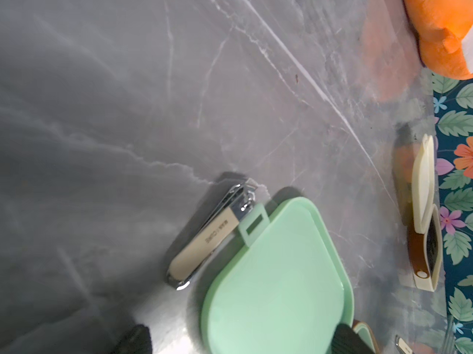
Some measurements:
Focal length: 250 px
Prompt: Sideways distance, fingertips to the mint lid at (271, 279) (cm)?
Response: right by 1.5 centimeters

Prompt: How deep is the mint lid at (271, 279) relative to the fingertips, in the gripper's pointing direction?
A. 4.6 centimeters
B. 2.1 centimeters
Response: A

